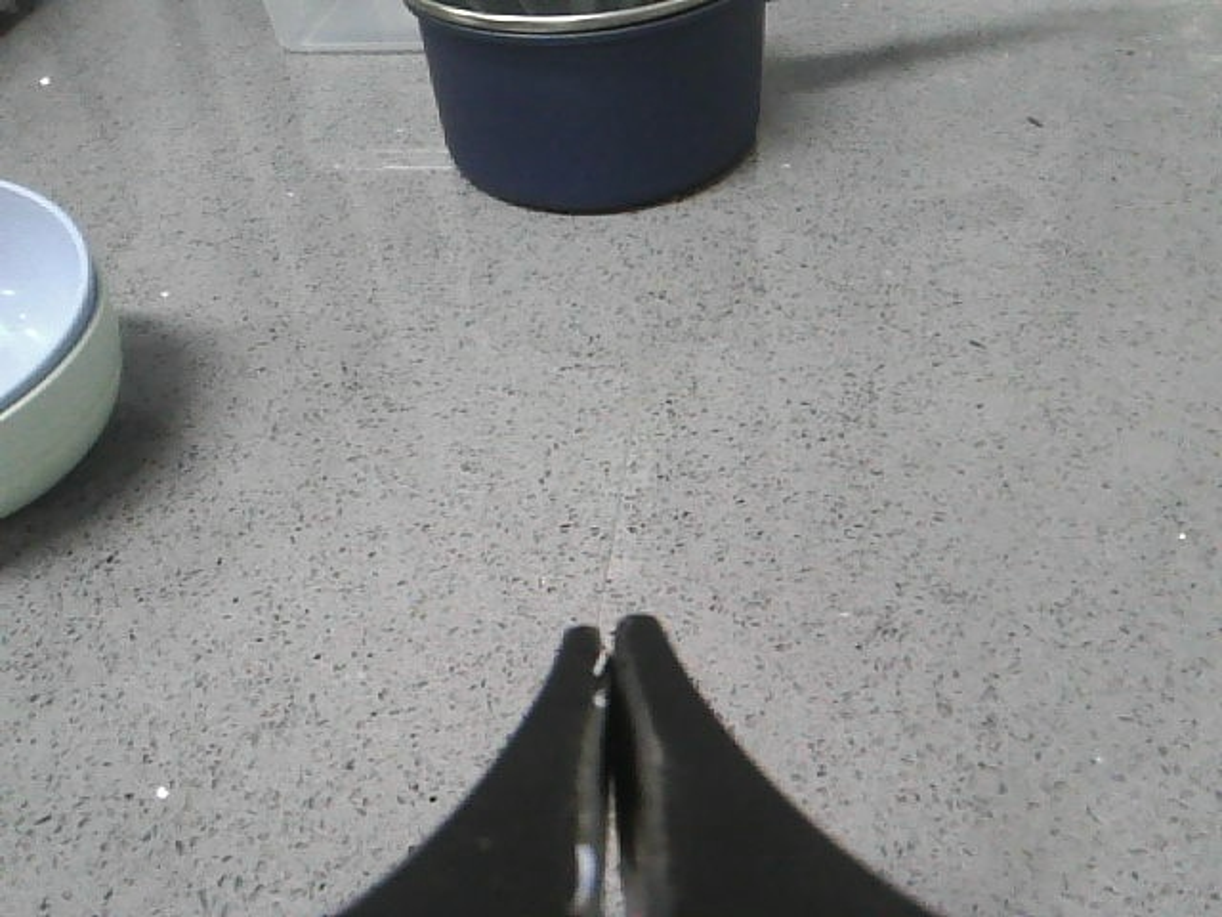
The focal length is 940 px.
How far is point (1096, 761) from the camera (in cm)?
23.9
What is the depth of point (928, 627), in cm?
26.9
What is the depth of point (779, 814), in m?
0.072
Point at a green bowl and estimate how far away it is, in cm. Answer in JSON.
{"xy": [56, 425], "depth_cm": 30.1}
